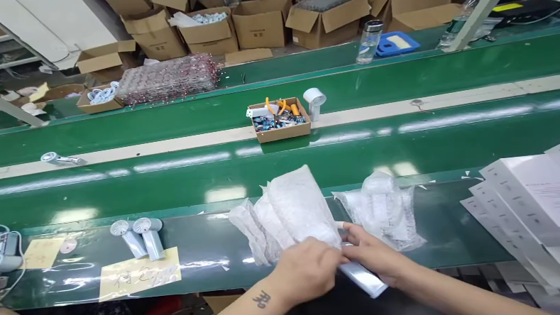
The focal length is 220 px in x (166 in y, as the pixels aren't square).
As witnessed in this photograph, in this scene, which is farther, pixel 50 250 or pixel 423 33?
pixel 423 33

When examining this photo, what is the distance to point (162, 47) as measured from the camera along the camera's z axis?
2648 millimetres

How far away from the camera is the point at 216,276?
1.757 ft

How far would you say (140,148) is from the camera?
0.823 meters

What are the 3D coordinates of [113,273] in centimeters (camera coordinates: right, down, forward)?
(-46.0, 42.5, 55.2)

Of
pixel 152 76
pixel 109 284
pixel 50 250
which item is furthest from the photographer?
pixel 152 76

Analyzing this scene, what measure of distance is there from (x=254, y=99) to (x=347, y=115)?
0.534 meters

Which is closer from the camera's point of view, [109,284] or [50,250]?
[109,284]

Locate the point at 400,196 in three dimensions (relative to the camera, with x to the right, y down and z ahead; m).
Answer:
(0.286, 0.125, 0.564)

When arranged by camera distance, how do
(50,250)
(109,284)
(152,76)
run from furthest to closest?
1. (152,76)
2. (50,250)
3. (109,284)

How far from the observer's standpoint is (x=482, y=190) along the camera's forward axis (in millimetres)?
548

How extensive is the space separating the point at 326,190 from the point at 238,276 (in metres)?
0.395

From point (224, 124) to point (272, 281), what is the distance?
1.231 metres

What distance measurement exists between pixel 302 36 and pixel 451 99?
2.117 meters

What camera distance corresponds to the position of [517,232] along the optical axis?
1.593ft

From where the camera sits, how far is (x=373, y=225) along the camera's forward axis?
21.44 inches

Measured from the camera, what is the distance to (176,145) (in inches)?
32.05

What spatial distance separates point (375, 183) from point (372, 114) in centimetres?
43.9

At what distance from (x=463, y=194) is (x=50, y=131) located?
1975 millimetres

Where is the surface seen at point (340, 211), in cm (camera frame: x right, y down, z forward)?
(17.1, 21.1, 65.9)

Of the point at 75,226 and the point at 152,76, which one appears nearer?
the point at 75,226

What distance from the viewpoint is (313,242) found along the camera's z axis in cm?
32.9

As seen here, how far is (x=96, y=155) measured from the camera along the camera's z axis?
82.1 centimetres
